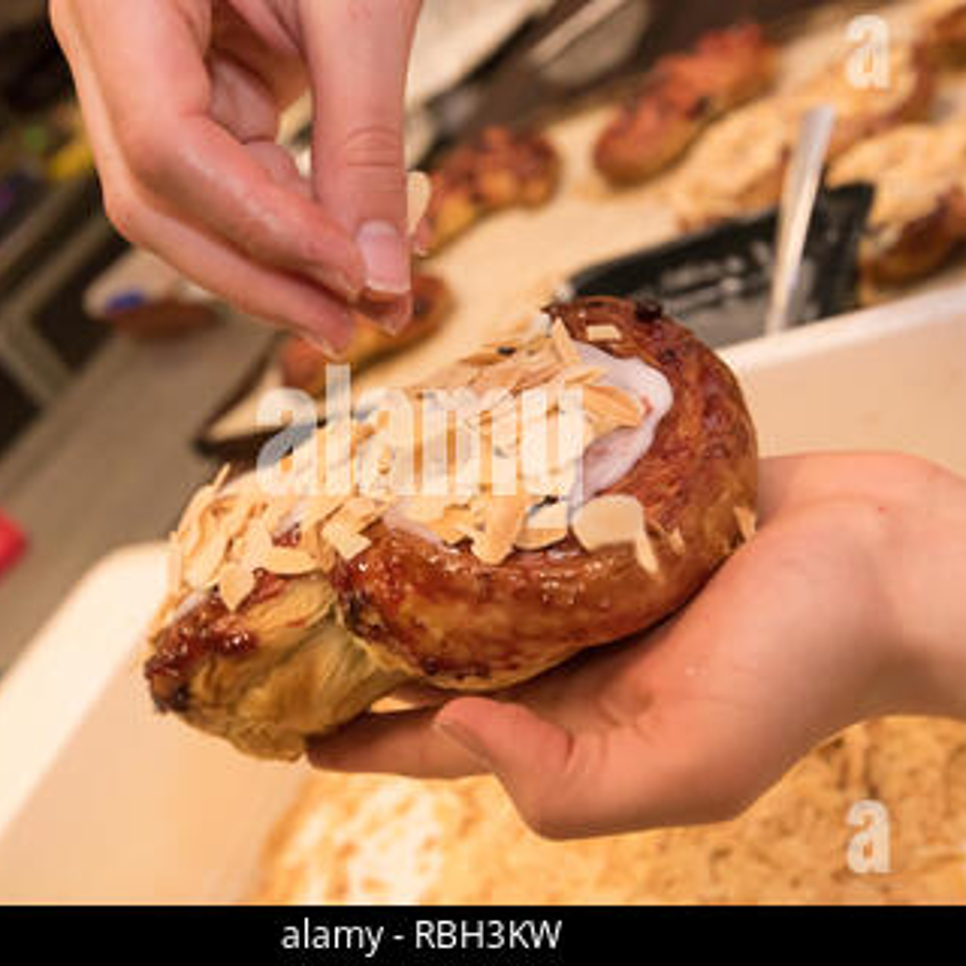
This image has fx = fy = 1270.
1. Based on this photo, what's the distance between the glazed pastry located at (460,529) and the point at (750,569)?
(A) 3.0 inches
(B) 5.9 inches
(A)
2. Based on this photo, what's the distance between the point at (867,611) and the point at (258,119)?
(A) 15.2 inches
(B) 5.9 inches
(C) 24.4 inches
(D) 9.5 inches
(D)
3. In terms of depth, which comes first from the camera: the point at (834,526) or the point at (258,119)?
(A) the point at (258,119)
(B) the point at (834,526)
(B)
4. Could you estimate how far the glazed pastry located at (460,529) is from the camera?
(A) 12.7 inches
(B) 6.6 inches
(A)
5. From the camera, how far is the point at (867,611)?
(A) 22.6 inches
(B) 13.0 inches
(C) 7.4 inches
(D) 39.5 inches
(B)
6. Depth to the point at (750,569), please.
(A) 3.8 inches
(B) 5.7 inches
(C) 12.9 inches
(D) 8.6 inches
(C)
